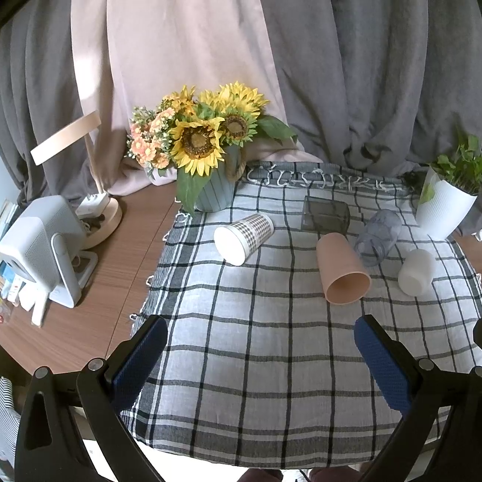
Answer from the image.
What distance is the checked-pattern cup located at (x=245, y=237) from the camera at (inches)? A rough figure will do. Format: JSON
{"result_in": 15}
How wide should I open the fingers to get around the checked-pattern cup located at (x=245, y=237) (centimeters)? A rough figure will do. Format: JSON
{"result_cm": 6}
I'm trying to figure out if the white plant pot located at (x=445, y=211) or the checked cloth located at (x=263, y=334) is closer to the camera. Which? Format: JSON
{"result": "checked cloth"}
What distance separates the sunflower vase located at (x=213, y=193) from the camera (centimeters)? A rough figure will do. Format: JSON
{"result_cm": 46}
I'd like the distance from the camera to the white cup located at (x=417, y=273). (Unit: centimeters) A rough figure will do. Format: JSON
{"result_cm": 32}
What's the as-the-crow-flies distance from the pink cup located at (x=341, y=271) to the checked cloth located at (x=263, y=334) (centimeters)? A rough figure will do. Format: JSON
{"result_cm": 14}
